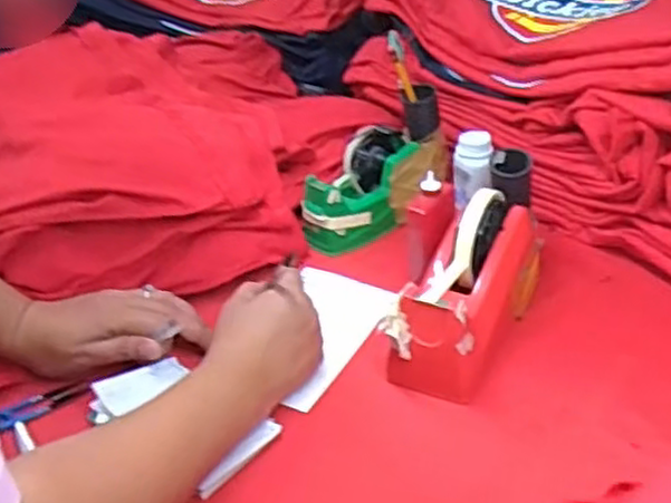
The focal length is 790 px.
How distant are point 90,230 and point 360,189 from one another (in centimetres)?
26.7

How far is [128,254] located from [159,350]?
110 millimetres

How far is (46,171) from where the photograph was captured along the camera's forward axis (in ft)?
2.547

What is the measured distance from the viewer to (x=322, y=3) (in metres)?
1.101

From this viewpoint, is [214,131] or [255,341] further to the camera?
[214,131]

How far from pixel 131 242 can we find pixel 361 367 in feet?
0.790

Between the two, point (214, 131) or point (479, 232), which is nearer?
point (479, 232)

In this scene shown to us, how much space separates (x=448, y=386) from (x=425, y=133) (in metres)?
0.335

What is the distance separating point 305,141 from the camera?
0.881 metres

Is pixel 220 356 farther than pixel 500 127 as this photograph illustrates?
No

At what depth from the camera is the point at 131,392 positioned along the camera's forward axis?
662 millimetres

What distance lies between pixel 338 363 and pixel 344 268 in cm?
14.0

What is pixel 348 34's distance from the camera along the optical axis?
1081 millimetres

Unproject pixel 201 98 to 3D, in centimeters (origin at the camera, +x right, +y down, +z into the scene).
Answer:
(-14.9, -17.4, 94.8)

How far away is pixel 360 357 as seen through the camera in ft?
2.291

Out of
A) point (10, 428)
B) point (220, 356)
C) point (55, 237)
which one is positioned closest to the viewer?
point (220, 356)

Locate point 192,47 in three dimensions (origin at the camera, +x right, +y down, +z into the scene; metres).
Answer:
(-0.187, -0.273, 1.119)

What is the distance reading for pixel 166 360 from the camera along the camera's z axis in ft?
2.277

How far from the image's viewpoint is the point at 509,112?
856mm

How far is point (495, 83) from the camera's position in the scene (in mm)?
874

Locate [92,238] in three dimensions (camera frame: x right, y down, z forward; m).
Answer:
(-0.215, -0.011, 0.751)

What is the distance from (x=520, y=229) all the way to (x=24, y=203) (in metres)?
0.440

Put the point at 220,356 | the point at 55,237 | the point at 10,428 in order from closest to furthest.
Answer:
the point at 220,356, the point at 10,428, the point at 55,237
